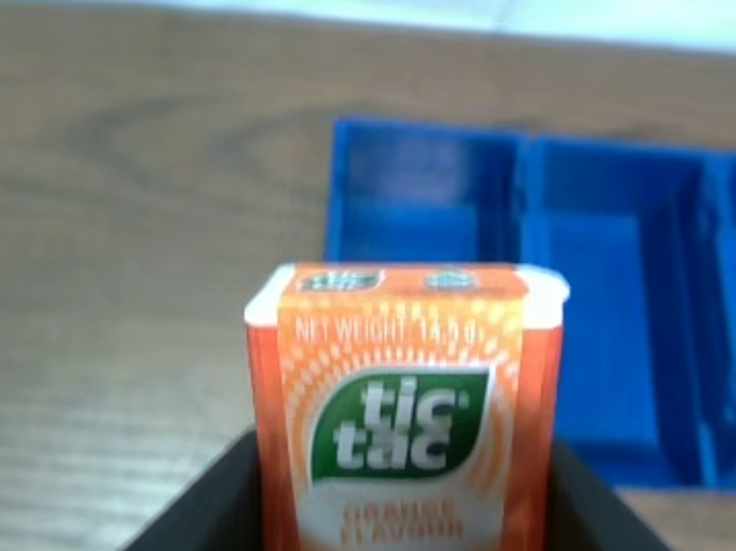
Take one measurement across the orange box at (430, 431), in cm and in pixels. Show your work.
Physical size ≈ 3.5 cm
Opposite edges: (258, 431), (549, 431)
Size in pixels = 549 - 258 = 291 px
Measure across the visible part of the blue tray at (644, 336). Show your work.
Physical size ≈ 17.1 cm
Opposite edges: (631, 483), (661, 149)
Size in pixels = √((661 - 631)² + (483 - 149)²) = 335 px
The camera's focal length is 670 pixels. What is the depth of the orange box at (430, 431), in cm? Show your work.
Depth = focal length · physical size / size in pixels = 670 · 3.5 / 291 = 8.1 cm
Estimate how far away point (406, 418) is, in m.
0.08
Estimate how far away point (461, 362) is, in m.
0.08
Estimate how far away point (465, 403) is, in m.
0.08
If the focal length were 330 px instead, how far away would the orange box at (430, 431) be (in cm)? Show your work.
Depth = focal length · physical size / size in pixels = 330 · 3.5 / 291 = 4.0 cm
